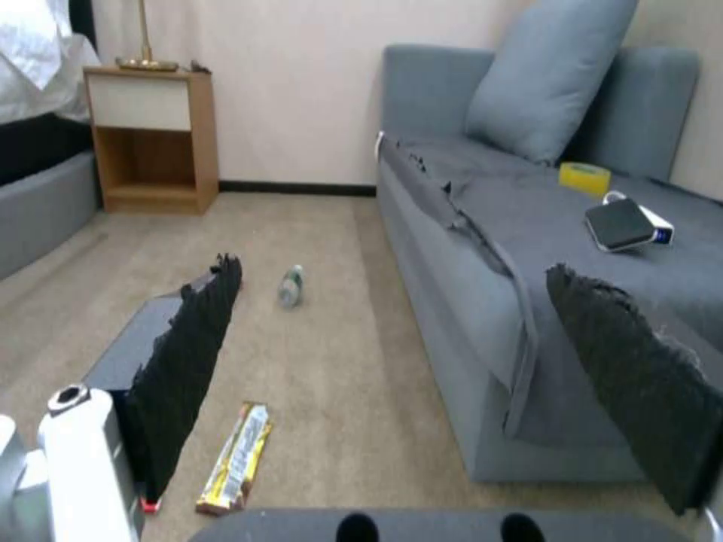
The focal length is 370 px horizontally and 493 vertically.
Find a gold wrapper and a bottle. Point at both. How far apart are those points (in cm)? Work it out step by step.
Gold wrapper: at (234, 457), depth ≈ 63.6 cm
Bottle: at (290, 285), depth ≈ 105.2 cm
Offset across the image ≈ 21.4 cm
Depth offset = 105.2 − 63.6 = 41.6 cm
Total distance = √(offset across the image² + depth offset²) = √(21.4² + 41.6²) = 46.8 cm
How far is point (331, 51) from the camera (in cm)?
176.6
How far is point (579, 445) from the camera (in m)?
0.535
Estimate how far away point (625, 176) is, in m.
1.065
